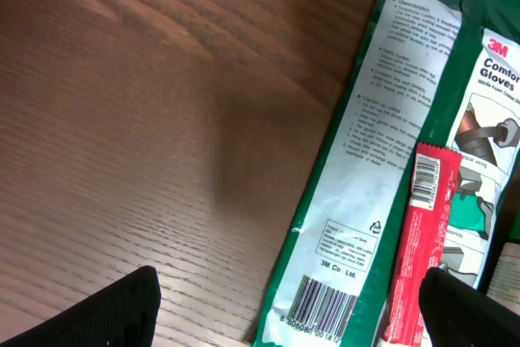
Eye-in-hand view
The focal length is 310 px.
the black printed barcode at [322, 306] distance from lens (mm) = 191
the white barcode label at [427, 164] depth along approach from the fingertips (mm) = 107
L/R offset from the jaws to the black printed barcode at [322, 306] (mm; use signs: + is right) = 22
the white barcode label at [427, 164] offset left or right of the gripper (mm; positive means right) = 87
Up or down in image to aim the fingers at the black printed barcode at [322, 306] = down
